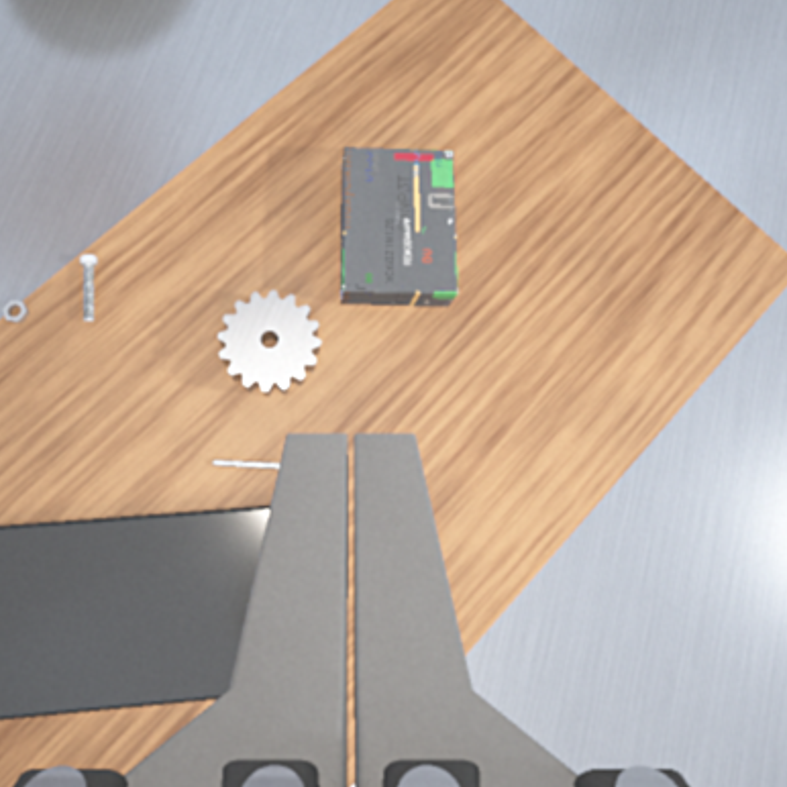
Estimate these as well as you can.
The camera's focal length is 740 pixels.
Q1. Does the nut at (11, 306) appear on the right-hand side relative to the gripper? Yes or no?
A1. No

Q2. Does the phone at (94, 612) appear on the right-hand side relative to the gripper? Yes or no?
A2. No

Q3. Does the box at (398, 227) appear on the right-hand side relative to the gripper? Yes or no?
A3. Yes

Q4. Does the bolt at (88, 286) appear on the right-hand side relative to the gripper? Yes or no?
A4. No

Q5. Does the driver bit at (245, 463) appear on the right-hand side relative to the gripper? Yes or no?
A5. No

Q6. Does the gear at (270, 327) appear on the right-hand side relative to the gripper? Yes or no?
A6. No

